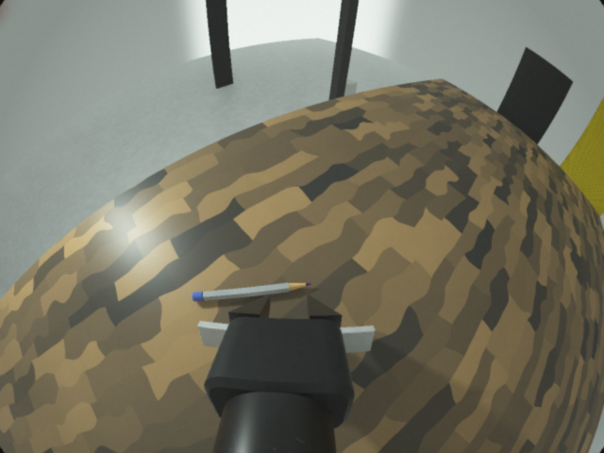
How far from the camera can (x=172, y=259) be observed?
237 millimetres

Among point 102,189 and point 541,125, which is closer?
point 541,125

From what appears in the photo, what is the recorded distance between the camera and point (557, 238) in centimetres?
28.9

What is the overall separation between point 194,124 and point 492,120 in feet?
6.79

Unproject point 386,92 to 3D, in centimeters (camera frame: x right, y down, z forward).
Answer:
(23.6, -37.6, 54.6)

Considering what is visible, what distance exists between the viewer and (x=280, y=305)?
0.715ft

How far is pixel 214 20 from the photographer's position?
156.5 cm

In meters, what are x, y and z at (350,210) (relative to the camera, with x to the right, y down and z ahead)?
(0.062, -0.020, 0.290)

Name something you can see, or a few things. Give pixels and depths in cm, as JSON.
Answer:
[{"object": "pencil", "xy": [246, 292], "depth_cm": 21.4}]

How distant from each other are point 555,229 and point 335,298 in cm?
55.6

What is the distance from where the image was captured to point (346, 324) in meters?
0.21

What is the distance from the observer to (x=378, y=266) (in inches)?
9.71

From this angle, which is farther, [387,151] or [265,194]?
[387,151]

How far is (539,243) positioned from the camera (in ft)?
0.91

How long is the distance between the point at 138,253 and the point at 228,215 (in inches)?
5.03

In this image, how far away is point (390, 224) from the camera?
281mm

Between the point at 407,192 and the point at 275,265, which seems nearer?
the point at 275,265

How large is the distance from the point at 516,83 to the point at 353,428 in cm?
182.6
